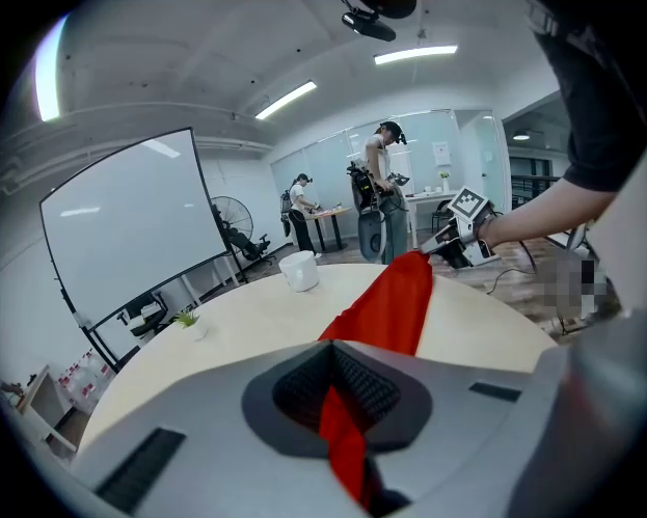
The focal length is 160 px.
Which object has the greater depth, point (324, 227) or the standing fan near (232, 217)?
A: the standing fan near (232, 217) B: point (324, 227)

B

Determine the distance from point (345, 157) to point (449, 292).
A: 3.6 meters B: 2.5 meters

A

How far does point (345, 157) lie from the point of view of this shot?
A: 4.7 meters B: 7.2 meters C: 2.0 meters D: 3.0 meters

D

